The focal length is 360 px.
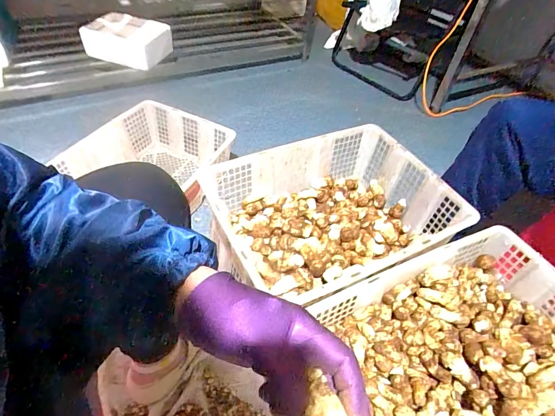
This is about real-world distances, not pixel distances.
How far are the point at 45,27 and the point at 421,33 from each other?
181.2 centimetres

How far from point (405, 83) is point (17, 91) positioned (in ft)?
5.50

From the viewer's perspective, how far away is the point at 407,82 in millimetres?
1650

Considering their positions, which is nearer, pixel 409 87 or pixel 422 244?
pixel 422 244

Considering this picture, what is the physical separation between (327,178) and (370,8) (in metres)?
1.12

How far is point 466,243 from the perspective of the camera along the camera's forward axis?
2.189 ft

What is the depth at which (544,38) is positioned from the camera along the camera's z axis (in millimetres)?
1464

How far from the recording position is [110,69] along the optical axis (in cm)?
161.3

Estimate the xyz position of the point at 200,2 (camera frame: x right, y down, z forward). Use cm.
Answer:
(-44.8, -118.8, 206.0)

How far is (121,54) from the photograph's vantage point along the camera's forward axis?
5.226 feet

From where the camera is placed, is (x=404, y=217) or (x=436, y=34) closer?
(x=404, y=217)

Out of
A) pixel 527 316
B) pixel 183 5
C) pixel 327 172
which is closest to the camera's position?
pixel 527 316

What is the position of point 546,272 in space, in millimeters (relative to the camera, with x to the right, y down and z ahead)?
(482, 115, 638)

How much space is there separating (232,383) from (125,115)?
2.895 feet

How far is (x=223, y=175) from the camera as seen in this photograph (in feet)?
2.50

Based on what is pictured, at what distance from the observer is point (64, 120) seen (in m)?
1.50

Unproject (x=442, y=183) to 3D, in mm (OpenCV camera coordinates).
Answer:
(351, -53, 758)

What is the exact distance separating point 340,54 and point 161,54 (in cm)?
98.3

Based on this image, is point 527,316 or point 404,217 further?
point 404,217

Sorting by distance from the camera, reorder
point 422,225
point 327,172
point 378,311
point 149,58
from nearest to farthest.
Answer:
point 378,311 < point 422,225 < point 327,172 < point 149,58

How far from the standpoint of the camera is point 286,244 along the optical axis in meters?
0.73

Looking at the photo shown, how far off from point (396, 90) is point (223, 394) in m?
1.46

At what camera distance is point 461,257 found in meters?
0.68
